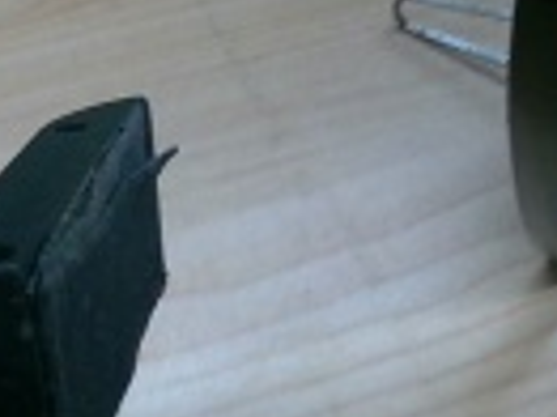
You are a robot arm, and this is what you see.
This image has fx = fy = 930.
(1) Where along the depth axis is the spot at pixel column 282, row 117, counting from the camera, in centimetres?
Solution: around 24 centimetres
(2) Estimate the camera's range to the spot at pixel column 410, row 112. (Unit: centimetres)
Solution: around 25 centimetres
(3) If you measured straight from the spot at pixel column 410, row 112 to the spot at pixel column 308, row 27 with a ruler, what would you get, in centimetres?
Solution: around 4 centimetres
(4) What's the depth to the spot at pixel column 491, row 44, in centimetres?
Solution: around 27 centimetres
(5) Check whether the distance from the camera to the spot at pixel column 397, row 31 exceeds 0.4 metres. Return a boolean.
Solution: false
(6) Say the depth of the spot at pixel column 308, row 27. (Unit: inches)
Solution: around 10 inches
